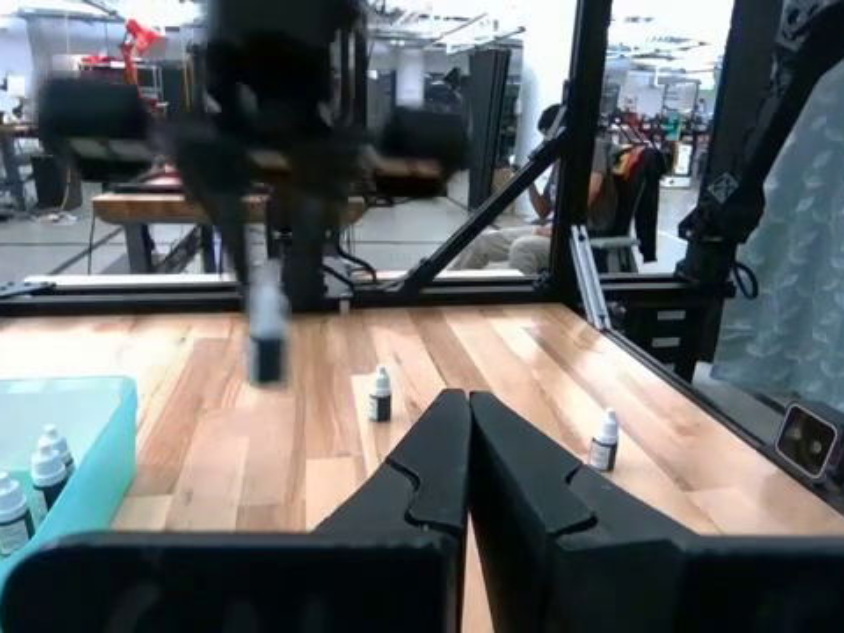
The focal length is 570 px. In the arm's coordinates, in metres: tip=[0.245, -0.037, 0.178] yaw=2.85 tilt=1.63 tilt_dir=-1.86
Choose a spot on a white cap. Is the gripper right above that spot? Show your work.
White cap: at (6, 494)
Going straight down, the gripper lands: below the image
Offset right in the image ≈ -0.247 m
Offset up in the image ≈ 0.180 m
Image right, in the arm's axes = (cos(yaw), sin(yaw)) = (cos(2.85), sin(2.85)) = (-0.958, 0.287)
Image up, in the arm's axes = (-sin(yaw), cos(yaw)) = (-0.287, -0.958)
Move = offset right · image right + offset up · image up = -0.247 · (-0.958, 0.287) + 0.180 · (-0.287, -0.958) = (0.185, -0.243) m
New position = tip + move = (0.245, -0.037) + (0.185, -0.243) = (0.430, -0.280) m
Length of the move = √(0.185² + (-0.243)²) = 0.305 m
Lined up (within 0.02 m)? 0.305 ≥ 0.02, so no
